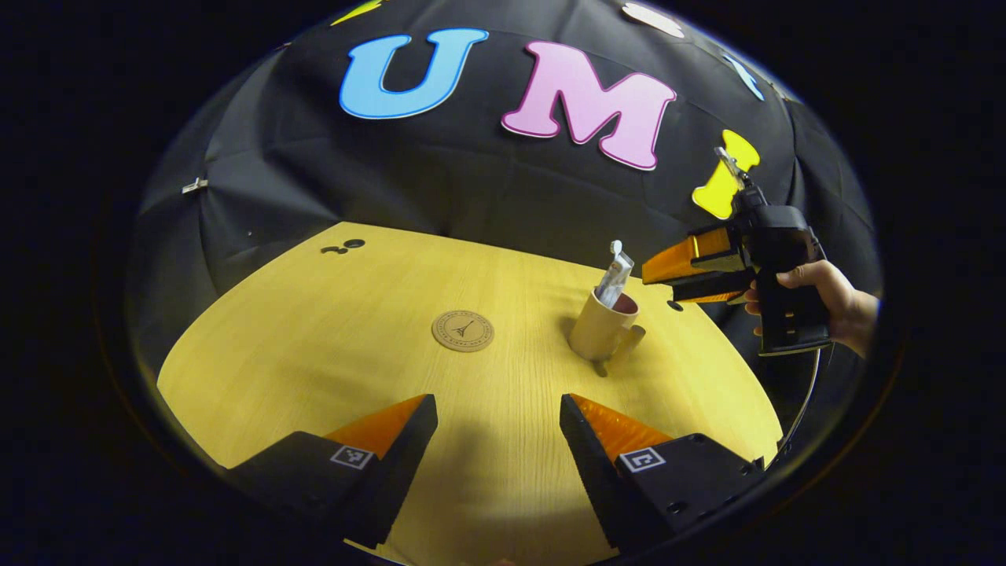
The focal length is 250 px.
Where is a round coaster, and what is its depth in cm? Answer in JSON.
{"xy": [462, 328], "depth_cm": 36.2}
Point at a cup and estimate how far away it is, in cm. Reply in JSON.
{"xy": [606, 336], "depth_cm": 33.0}
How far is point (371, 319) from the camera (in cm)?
33.6
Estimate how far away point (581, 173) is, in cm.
48.9
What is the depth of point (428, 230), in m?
0.625
